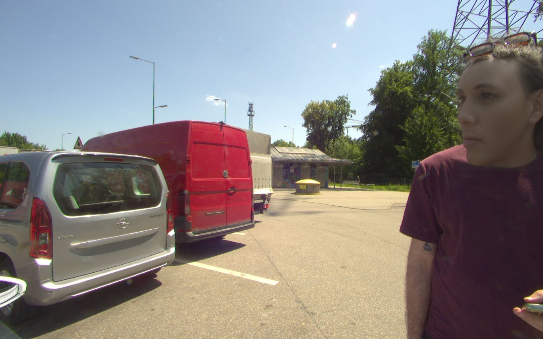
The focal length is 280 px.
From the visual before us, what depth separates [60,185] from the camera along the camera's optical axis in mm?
2821

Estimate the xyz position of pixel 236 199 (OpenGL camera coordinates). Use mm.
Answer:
(-727, -492, -5751)

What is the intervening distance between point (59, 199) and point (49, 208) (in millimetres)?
120

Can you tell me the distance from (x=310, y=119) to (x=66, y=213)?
61.6m

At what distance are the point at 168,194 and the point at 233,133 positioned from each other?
2.17m

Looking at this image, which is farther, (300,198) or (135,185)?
(300,198)

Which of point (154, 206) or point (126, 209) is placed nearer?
point (126, 209)

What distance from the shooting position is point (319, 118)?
61.9m

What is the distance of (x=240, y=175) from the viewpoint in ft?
19.4

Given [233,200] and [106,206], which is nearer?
[106,206]

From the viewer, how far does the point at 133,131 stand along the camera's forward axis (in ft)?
20.0

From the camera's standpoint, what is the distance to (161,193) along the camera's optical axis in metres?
3.86

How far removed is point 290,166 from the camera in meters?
29.6

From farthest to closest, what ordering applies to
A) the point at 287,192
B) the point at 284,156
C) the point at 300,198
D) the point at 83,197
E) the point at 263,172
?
the point at 284,156 > the point at 287,192 > the point at 300,198 > the point at 263,172 > the point at 83,197

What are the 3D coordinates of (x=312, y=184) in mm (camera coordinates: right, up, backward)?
(3070, -735, -20802)

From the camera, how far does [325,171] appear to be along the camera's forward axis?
30.5 meters

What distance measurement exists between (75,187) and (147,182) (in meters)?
0.84

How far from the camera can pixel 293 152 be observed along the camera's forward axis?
3052 centimetres

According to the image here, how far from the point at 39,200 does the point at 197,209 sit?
247cm

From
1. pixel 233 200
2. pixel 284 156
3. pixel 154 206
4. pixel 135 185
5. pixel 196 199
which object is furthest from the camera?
pixel 284 156

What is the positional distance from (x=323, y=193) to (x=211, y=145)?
56.6 feet

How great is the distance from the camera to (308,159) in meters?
28.3

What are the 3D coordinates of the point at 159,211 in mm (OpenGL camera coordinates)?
(-1542, -480, -3795)
